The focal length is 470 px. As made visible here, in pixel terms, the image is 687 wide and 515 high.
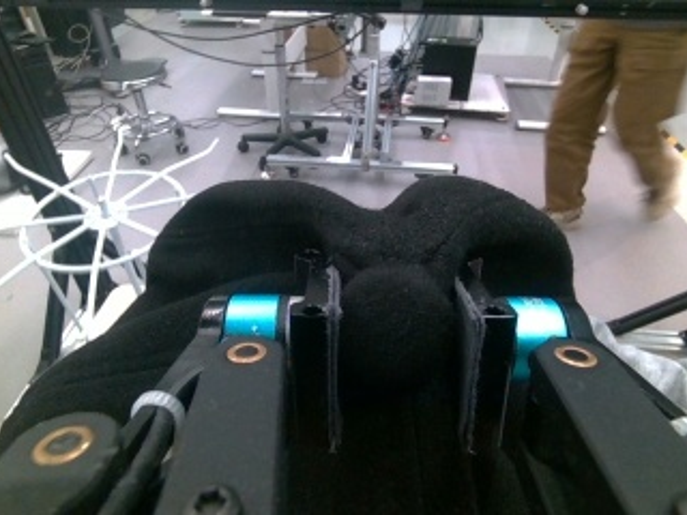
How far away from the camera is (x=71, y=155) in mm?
2322

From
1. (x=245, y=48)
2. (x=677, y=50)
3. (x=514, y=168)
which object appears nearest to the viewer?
(x=677, y=50)

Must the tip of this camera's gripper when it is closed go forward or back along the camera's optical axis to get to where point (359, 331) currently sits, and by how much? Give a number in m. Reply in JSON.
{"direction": "back", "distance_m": 0.025}

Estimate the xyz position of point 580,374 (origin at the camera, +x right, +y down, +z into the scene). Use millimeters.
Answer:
(34, 17, 67)

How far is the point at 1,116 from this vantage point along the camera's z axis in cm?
113.5

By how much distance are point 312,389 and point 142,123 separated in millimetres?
2666

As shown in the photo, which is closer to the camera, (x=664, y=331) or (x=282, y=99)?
(x=664, y=331)

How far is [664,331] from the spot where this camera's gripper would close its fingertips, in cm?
177.4

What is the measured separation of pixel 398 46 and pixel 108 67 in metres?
1.753

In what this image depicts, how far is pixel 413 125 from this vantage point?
8.809 feet

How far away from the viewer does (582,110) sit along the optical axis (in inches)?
68.48

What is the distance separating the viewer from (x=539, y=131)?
2.707m

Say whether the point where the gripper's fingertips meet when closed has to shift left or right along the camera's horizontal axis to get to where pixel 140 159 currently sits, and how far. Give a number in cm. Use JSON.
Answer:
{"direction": "left", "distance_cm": 102.4}

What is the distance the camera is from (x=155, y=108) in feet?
9.196

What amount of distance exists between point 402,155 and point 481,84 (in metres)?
1.097

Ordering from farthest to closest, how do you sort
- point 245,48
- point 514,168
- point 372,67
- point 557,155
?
1. point 245,48
2. point 514,168
3. point 372,67
4. point 557,155

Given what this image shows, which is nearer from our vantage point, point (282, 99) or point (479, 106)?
point (282, 99)

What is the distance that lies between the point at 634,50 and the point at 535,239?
1834 mm

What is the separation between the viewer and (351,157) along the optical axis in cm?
226.4

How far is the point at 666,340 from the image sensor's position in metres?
1.503

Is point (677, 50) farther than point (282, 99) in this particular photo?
No

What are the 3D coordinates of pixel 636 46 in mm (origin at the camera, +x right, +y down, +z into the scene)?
(967, -699, 1530)

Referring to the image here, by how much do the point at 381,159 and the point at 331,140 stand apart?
1.251ft

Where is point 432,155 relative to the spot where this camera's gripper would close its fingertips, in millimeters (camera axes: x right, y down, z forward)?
(458, -542, 2329)

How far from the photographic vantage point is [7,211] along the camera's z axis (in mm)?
1940

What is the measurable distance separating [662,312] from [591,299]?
10.32 inches

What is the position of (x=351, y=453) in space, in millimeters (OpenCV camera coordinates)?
(1, 39, 91)
